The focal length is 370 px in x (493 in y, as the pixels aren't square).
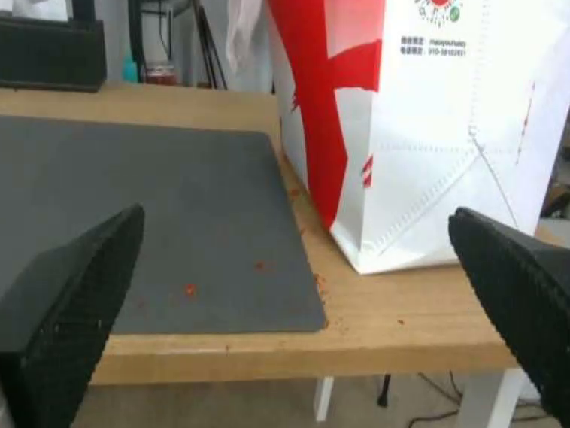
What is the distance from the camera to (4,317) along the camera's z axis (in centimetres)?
7.1

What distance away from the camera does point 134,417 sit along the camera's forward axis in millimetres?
1109

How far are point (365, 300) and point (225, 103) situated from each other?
1.827 ft

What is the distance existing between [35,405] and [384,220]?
30.5cm

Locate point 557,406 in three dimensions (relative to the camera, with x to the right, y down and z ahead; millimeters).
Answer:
(59, 31, 82)

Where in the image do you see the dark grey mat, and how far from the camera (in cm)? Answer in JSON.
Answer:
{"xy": [53, 204], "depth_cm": 38.3}

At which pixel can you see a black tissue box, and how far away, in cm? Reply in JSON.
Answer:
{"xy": [40, 47], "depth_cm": 67.5}

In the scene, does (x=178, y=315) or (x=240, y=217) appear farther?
(x=240, y=217)

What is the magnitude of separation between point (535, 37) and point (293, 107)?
0.213 m

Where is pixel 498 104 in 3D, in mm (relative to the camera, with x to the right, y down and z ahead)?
(184, -71, 328)

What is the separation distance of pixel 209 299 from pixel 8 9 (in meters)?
0.773

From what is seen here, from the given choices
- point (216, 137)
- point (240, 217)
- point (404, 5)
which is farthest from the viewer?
point (216, 137)

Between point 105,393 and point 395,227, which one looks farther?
point 105,393

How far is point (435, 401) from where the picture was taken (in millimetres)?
1353

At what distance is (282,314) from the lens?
0.293 m

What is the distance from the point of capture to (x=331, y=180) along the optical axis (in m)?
0.357

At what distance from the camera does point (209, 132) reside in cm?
62.0

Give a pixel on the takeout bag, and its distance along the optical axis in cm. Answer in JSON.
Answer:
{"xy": [430, 98], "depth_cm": 31.6}

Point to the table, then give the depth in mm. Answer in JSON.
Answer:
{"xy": [385, 325], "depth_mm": 302}

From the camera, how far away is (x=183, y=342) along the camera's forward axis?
260 millimetres

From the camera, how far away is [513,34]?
1.034 feet
